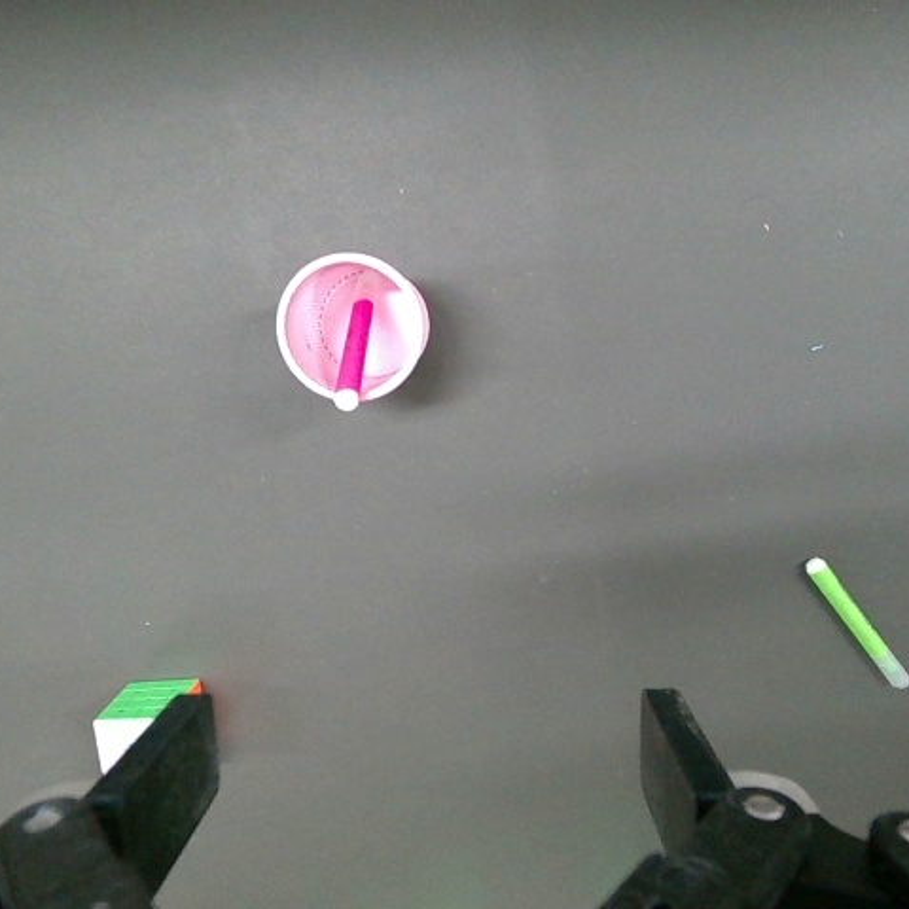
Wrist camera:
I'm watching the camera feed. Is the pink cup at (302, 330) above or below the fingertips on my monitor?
above
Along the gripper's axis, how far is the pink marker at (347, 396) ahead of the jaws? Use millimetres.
284 mm
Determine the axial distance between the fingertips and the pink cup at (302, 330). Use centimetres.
33.7 cm
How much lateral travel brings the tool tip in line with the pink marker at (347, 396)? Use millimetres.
68 mm to the left
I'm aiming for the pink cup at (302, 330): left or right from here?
left
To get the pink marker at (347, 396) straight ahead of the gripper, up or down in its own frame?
up
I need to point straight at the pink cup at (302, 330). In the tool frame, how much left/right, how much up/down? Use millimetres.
107 mm to the left, 121 mm up
